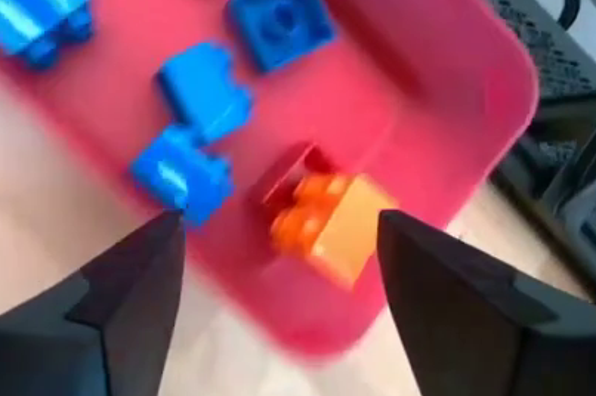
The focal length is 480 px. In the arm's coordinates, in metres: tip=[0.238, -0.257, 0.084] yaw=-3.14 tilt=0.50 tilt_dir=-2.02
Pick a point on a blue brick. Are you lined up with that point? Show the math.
Blue brick: at (182, 175)
Where the gripper would land: (213, 209)
Offset right in the image ≈ -0.016 m
Offset up in the image ≈ 0.014 m
Image right, in the arm's axes = (cos(yaw), sin(yaw)) = (cos(-3.14), sin(-3.14)) = (-1.000, -0.002)
Image up, in the arm's axes = (-sin(yaw), cos(yaw)) = (0.002, -1.000)
Move = offset right × image right + offset up × image up = -0.016 × (-1.000, -0.002) + 0.014 × (0.002, -1.000) = (0.016, -0.014) m
New position = tip + move = (0.238, -0.257) + (0.016, -0.014) = (0.254, -0.271) m
Length of the move = √(0.016² + (-0.014)²) = 0.021 m
Lined up (within 0.02 m)? 0.021 ≥ 0.02, so no
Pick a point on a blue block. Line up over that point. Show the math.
Blue block: at (278, 12)
Where the gripper would land: (213, 209)
Offset right in the image ≈ 0.020 m
Offset up in the image ≈ 0.076 m
Image right, in the arm's axes = (cos(yaw), sin(yaw)) = (cos(-3.14), sin(-3.14)) = (-1.000, -0.002)
Image up, in the arm's axes = (-sin(yaw), cos(yaw)) = (0.002, -1.000)
Move = offset right × image right + offset up × image up = 0.020 × (-1.000, -0.002) + 0.076 × (0.002, -1.000) = (-0.020, -0.076) m
New position = tip + move = (0.238, -0.257) + (-0.020, -0.076) = (0.218, -0.333) m
Length of the move = √((-0.020)² + (-0.076)²) = 0.079 m
Lined up to begin with (within 0.02 m)? 0.079 ≥ 0.02, so no
